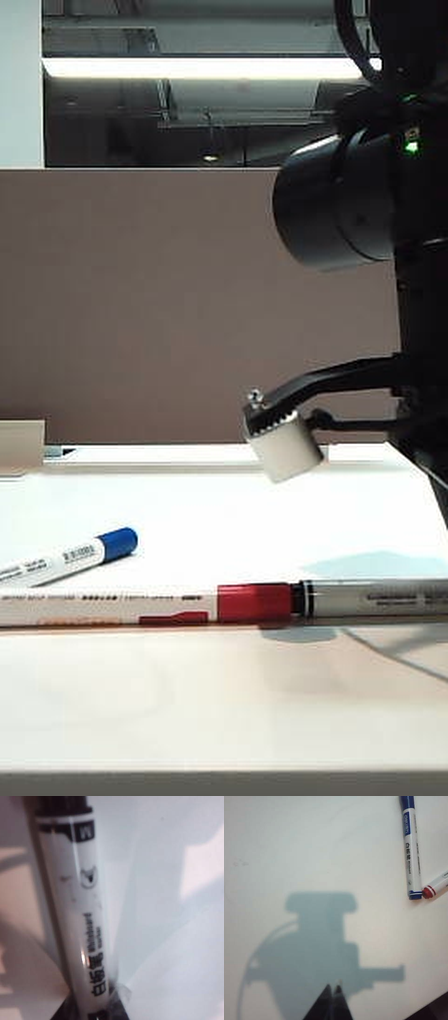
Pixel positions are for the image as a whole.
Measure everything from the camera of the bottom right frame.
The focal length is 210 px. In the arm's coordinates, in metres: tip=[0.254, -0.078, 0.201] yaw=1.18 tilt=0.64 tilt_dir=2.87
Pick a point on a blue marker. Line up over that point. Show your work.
Blue marker: at (410, 848)
Where the gripper would land: (357, 955)
Offset right in the image ~ 0.064 m
Offset up in the image ~ 0.137 m
Image right, in the arm's axes = (cos(yaw), sin(yaw)) = (cos(1.18), sin(1.18)) = (0.381, 0.925)
Image up, in the arm's axes = (-sin(yaw), cos(yaw)) = (-0.925, 0.381)
Move = offset right * image right + offset up * image up = 0.064 * (0.381, 0.925) + 0.137 * (-0.925, 0.381) = (-0.102, 0.111) m
Goal = tip + move = (0.254, -0.078) + (-0.102, 0.111) = (0.152, 0.033) m
Distance to move = sqrt((-0.102)**2 + 0.111**2) = 0.151 m
Lined up before the move (within 0.02 m)? 0.151 >= 0.02, so no
